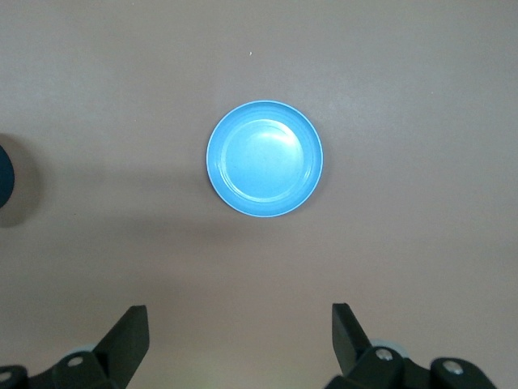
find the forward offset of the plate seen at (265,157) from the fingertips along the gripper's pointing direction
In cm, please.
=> 39.5
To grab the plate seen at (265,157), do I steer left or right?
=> right
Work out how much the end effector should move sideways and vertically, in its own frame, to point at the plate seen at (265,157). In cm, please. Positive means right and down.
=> 2.3, -8.1
